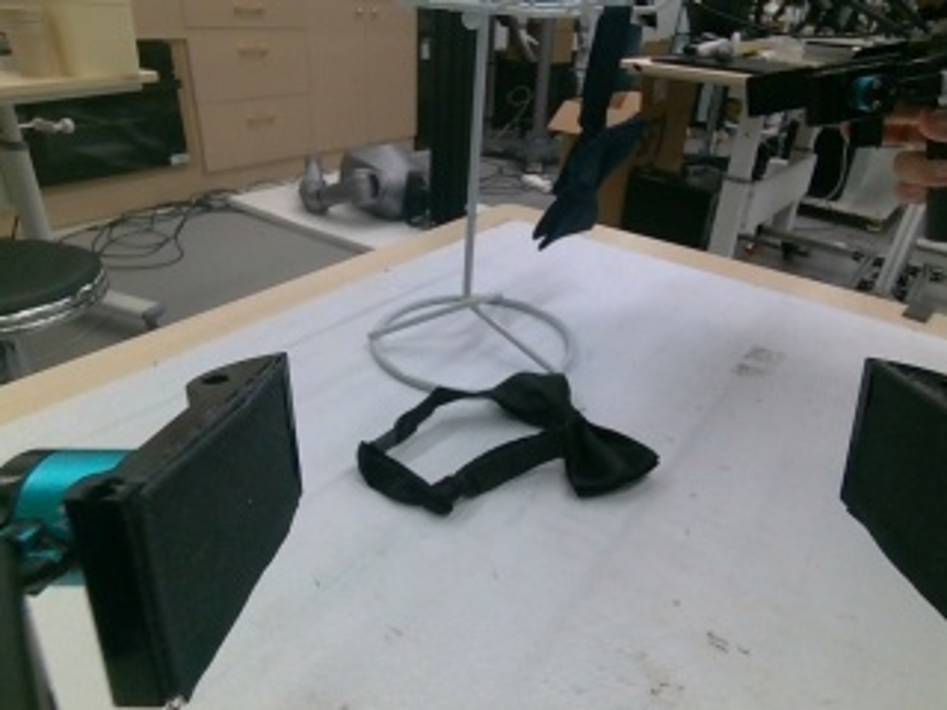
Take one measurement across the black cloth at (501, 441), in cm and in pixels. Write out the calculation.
Real span ≈ 12.6 cm
Endpoints: (358, 458), (605, 429)
Span in the image = sqrt((605 - 358)^2 + (458 - 429)^2) = 249 px
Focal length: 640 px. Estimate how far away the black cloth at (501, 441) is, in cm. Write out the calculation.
Depth = focal length * real span / span in the image = 640 * 12.6 / 249 = 32.4 cm
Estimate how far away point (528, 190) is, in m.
3.011
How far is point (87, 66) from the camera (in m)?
1.308
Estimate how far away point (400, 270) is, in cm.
53.9
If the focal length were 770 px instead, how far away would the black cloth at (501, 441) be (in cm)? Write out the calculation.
Depth = focal length * real span / span in the image = 770 * 12.6 / 249 = 39.0 cm
